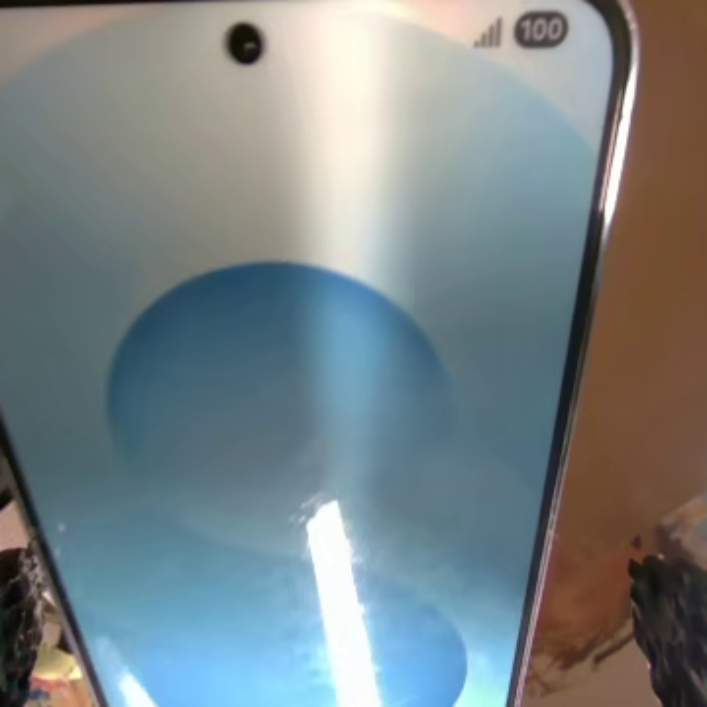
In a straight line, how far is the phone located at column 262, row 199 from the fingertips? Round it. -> Approximately 2 inches.
